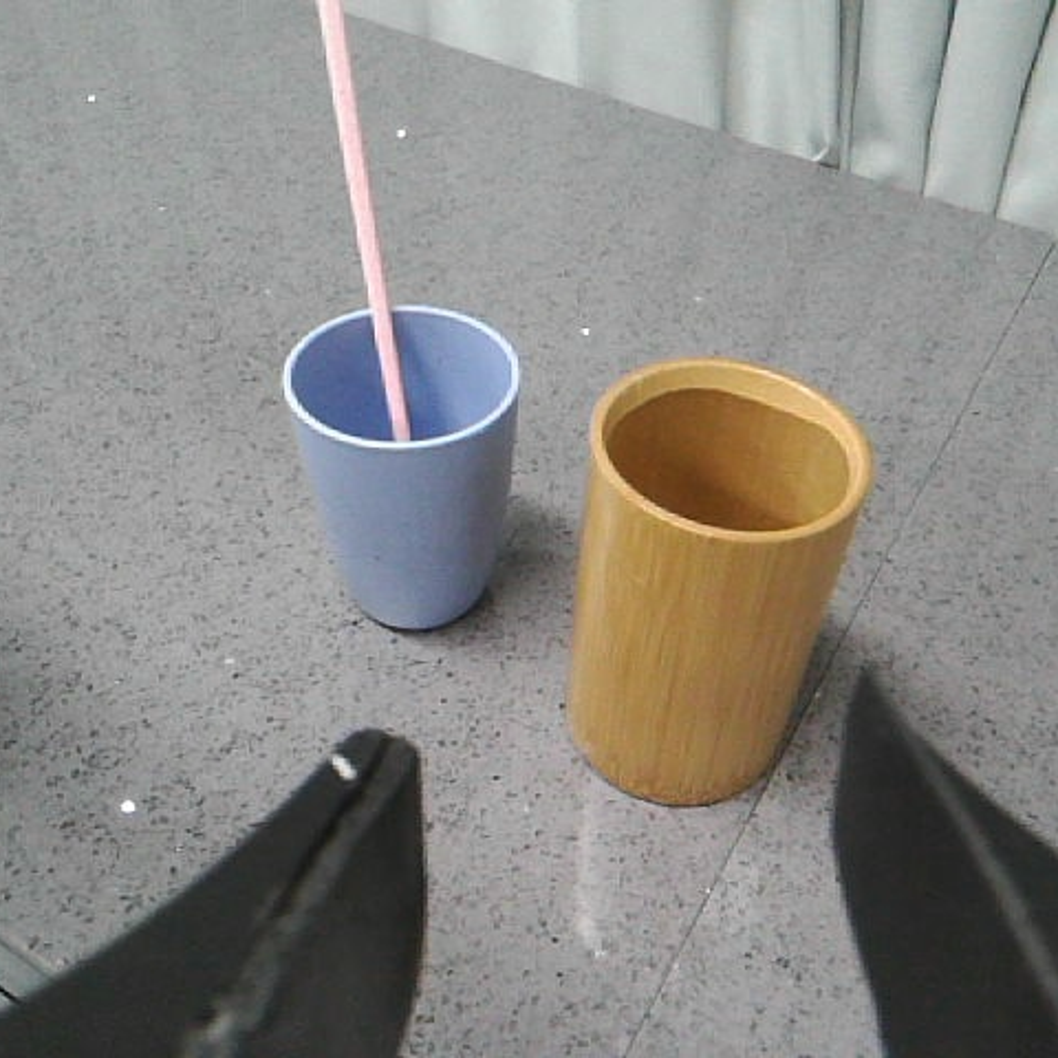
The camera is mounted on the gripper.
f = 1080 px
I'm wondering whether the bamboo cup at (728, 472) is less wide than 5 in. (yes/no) Yes
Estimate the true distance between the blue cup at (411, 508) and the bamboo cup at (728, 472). 4.2 in
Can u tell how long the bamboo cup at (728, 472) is 5.8 in
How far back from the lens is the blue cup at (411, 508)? 14.1 in
